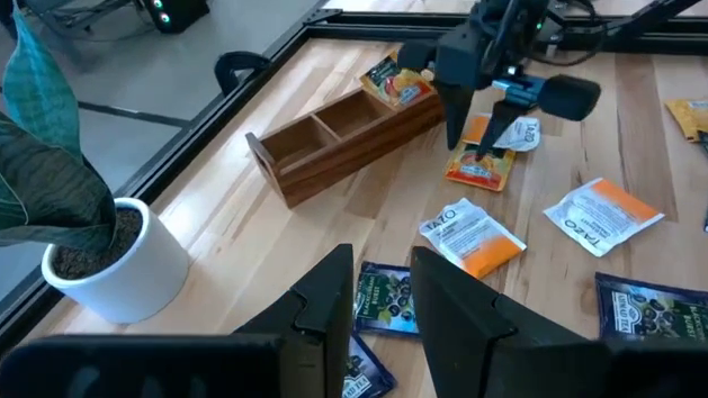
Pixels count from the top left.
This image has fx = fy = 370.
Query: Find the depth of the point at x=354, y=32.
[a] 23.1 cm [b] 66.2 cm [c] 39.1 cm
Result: b
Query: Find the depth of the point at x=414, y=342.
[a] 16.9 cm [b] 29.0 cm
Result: b
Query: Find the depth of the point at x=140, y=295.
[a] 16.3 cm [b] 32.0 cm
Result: b
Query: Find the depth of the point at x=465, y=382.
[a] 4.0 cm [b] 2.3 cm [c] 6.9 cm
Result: c
